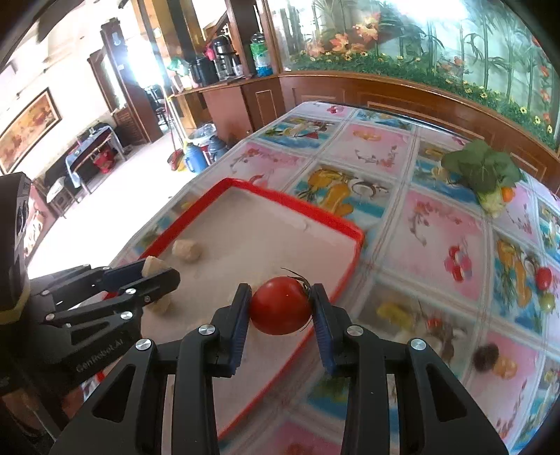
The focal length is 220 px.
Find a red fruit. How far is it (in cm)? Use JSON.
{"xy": [280, 307], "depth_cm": 9.8}
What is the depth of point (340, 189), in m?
0.271
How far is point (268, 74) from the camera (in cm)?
106.7
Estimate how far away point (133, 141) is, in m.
3.155
